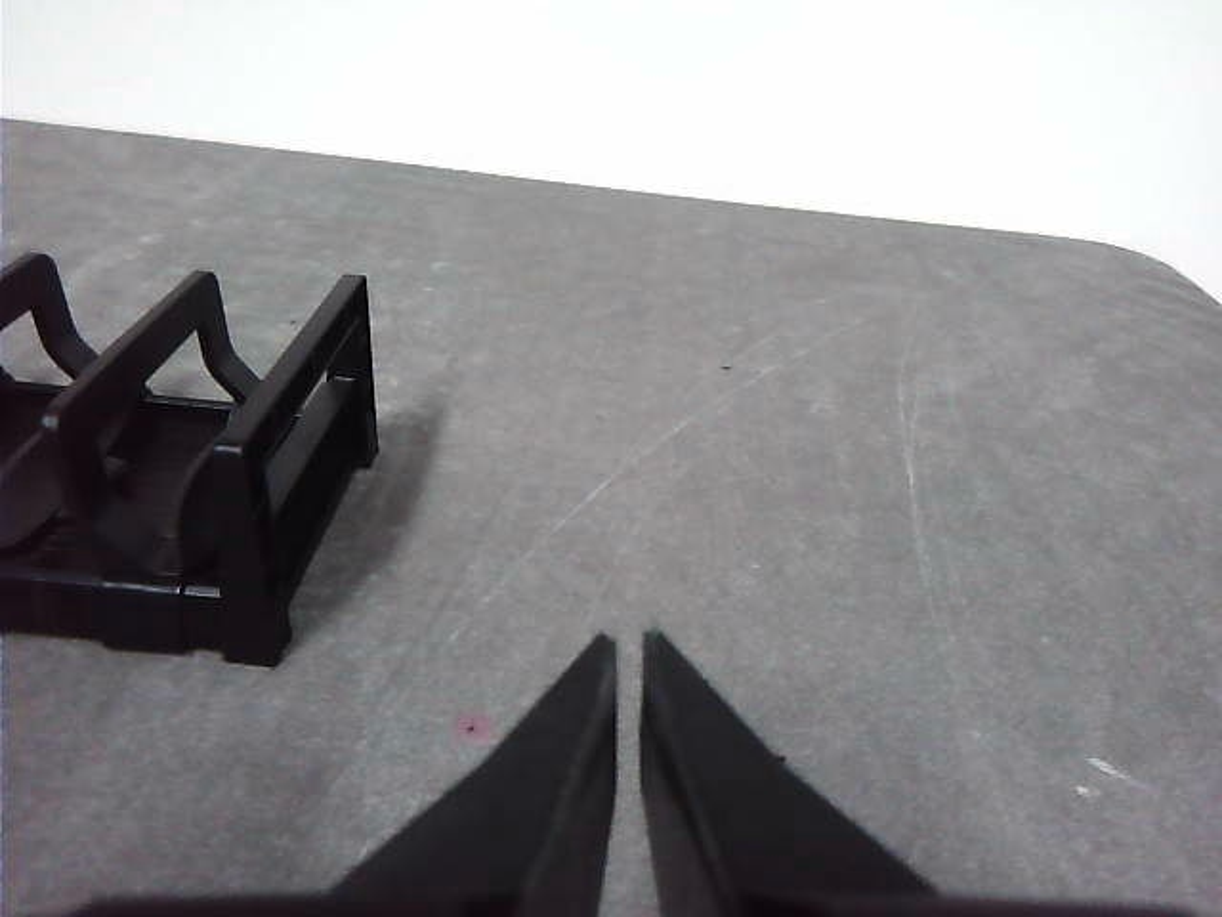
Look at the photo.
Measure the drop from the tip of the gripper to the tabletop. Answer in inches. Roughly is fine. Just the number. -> 5
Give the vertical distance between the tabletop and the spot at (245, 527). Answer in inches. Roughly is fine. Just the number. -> 2
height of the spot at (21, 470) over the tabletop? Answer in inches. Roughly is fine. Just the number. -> 1
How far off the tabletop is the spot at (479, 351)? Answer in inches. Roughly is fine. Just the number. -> 0
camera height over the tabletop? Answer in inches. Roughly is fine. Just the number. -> 8
